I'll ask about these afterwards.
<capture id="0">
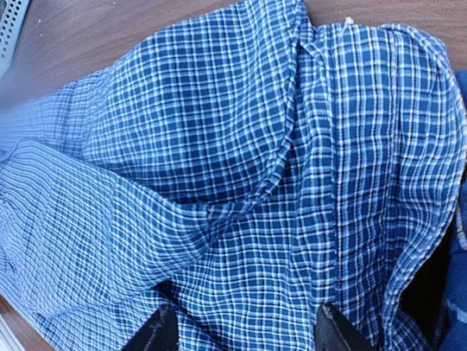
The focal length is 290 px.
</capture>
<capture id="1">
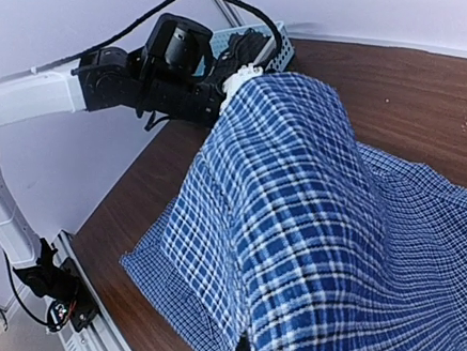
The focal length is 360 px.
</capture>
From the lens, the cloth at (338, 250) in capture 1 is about 9 cm away.
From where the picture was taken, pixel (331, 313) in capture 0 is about 8 cm away.
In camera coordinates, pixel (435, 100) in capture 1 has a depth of 49 cm.
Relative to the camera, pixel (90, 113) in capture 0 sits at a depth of 20 cm.
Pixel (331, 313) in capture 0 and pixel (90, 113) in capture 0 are 21 cm apart.
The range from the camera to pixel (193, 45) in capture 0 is 13 cm.
